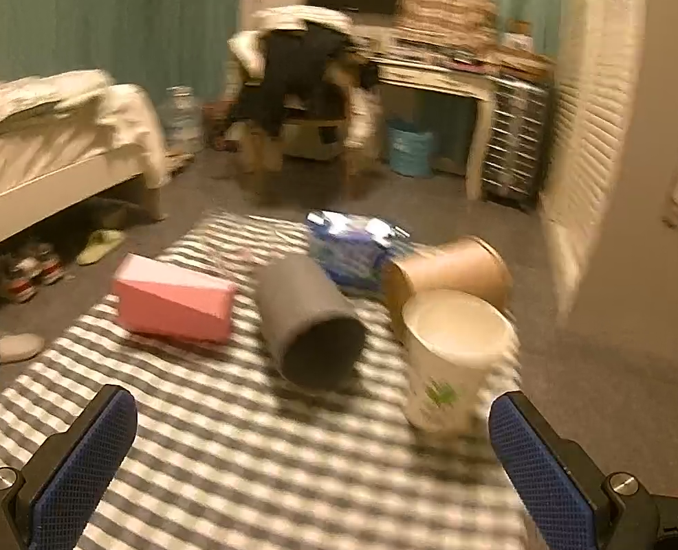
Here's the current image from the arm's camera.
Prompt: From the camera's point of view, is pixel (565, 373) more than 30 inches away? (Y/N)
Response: Y.

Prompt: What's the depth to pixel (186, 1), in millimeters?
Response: 2820 millimeters.

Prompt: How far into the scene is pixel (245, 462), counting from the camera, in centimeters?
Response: 25.5 centimeters.

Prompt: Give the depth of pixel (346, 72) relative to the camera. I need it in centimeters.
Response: 176.0 centimeters.

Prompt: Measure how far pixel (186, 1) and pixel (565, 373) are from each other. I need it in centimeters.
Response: 363.6 centimeters.

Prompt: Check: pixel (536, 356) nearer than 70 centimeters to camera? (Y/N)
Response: N.

